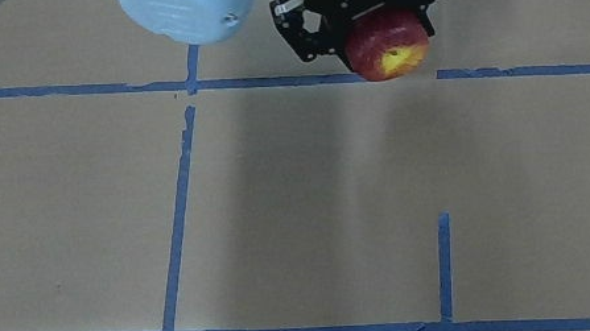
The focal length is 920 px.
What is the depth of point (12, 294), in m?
0.817
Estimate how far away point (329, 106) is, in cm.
87.3
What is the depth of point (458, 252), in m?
0.811
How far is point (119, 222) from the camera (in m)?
0.839
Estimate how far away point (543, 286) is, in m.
0.796
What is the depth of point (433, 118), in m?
0.867
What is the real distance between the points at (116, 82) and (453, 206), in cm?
35.2
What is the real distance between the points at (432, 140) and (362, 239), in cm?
11.2
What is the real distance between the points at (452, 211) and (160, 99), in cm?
30.6
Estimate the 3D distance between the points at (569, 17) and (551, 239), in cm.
22.4
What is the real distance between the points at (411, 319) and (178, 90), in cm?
31.7
